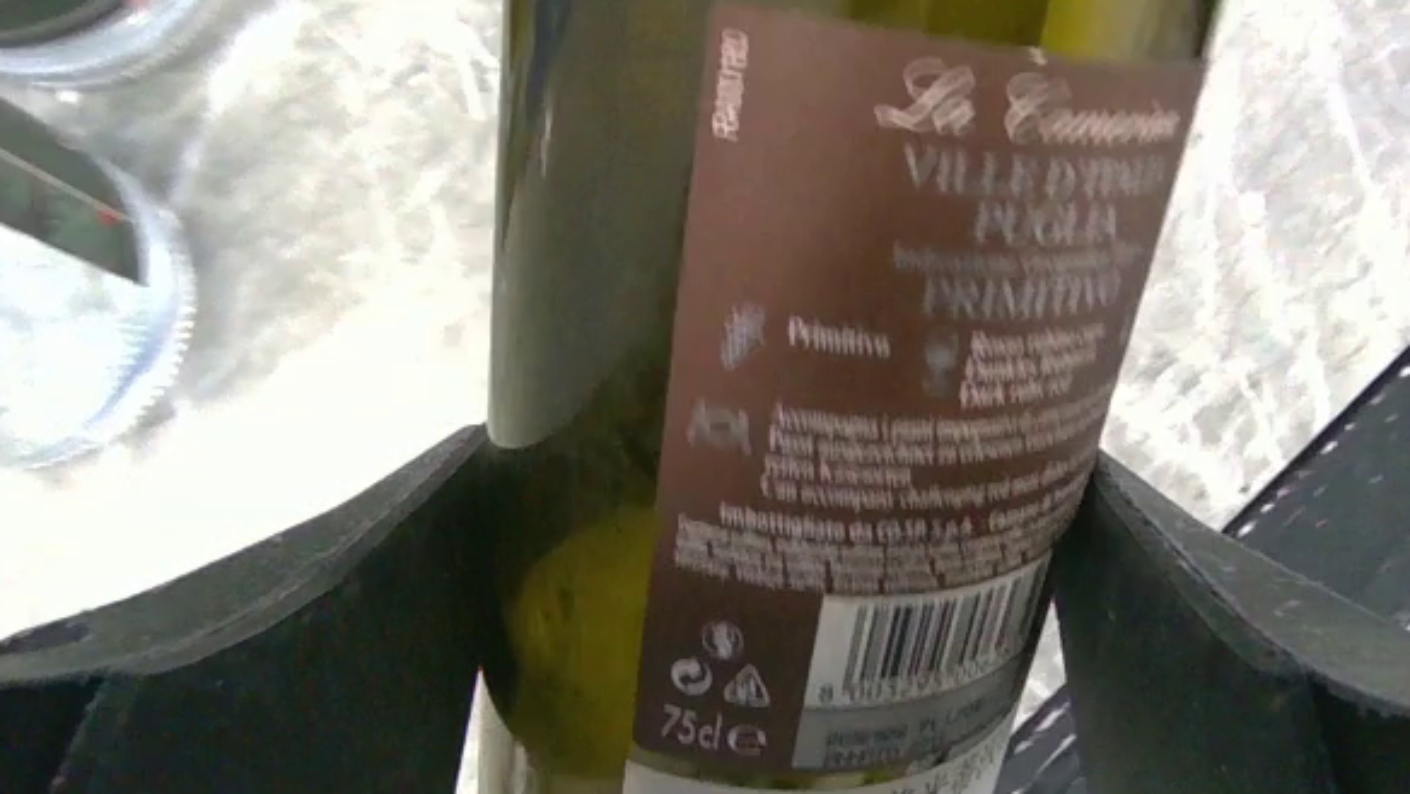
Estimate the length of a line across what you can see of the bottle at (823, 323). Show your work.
Physical size ~ 6.3 cm
Edges: (494, 314), (1126, 333)
Size in pixels = sqrt((1126 - 494)**2 + (333 - 314)**2) = 632 px
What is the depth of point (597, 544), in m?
0.103
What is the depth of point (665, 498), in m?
0.096
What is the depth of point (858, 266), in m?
0.085
